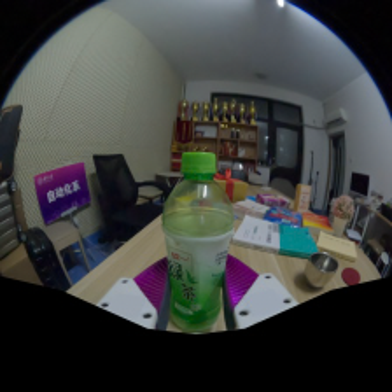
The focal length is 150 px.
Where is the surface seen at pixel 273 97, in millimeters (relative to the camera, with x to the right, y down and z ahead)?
(1792, -2284, 2658)

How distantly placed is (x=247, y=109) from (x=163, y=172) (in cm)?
228.8

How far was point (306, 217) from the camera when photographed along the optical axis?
560 mm

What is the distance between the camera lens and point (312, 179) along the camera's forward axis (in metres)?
2.834

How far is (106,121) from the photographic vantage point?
1.286 meters

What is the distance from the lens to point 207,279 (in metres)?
0.100

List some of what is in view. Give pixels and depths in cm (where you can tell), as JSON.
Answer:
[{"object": "wooden table", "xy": [123, 263], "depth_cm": 26.0}, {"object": "green cap", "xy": [200, 163], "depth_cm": 9.9}, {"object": "black office chair", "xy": [116, 189], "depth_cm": 121.0}, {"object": "purple sign", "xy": [63, 193]}, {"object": "wooden shelf", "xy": [221, 135], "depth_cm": 298.0}, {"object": "green-tea bottle", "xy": [198, 236], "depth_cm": 9.0}]

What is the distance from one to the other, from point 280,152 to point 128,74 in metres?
3.221

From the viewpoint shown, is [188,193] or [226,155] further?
[226,155]

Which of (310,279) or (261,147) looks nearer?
(310,279)

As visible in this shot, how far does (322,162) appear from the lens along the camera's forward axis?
2.692 metres

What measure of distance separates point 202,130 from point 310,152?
8.554 feet

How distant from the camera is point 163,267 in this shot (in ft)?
0.371

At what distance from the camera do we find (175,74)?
98.75 inches

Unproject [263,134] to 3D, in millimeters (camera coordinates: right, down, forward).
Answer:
(1445, -1334, 2916)

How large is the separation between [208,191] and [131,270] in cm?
24.4

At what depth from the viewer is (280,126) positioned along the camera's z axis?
2.804 m

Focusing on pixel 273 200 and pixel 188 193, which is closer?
pixel 188 193
